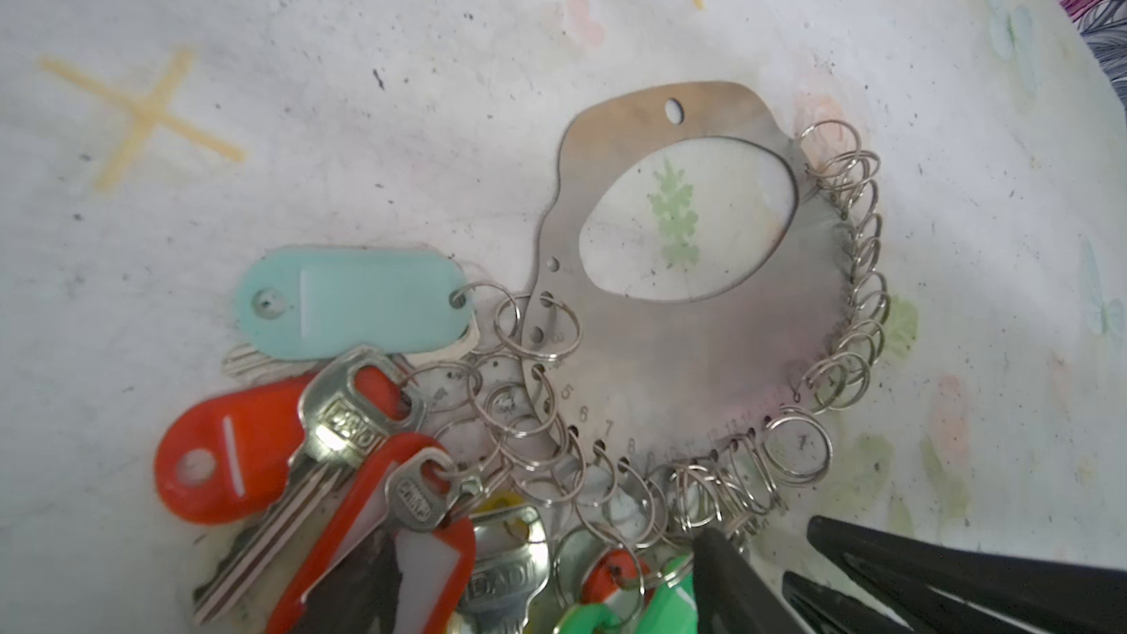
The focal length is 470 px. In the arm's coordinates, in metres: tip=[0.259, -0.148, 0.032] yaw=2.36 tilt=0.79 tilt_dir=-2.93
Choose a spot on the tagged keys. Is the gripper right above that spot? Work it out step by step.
Tagged keys: at (431, 585)
Going straight down, the gripper lands at: (499, 534)
Offset right in the image: about -0.018 m
Offset up in the image: about -0.006 m
Image right, in the arm's axes = (cos(yaw), sin(yaw)) = (cos(2.36), sin(2.36)) = (-0.710, 0.704)
Image up, in the arm's axes = (-sin(yaw), cos(yaw)) = (-0.704, -0.710)
Move = offset right * image right + offset up * image up = -0.018 * (-0.710, 0.704) + (-0.006) * (-0.704, -0.710) = (0.017, -0.008) m
Target = tip + move = (0.259, -0.148) + (0.017, -0.008) = (0.276, -0.156) m
Distance to move = sqrt(0.017^2 + (-0.008)^2) = 0.019 m
Lined up (within 0.02 m)? 0.019 < 0.02, so yes
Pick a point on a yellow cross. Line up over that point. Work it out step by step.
Yellow cross: at (143, 118)
Going straight down, the gripper lands at: (499, 534)
Offset right in the image: about -0.077 m
Offset up in the image: about 0.082 m
Image right, in the arm's axes = (cos(yaw), sin(yaw)) = (cos(2.36), sin(2.36)) = (-0.710, 0.704)
Image up, in the arm's axes = (-sin(yaw), cos(yaw)) = (-0.704, -0.710)
Move = offset right * image right + offset up * image up = -0.077 * (-0.710, 0.704) + 0.082 * (-0.704, -0.710) = (-0.003, -0.112) m
Target = tip + move = (0.259, -0.148) + (-0.003, -0.112) = (0.256, -0.260) m
Distance to move = sqrt((-0.003)^2 + (-0.112)^2) = 0.112 m
Lined up before the move (within 0.02 m)? 0.112 >= 0.02, so no
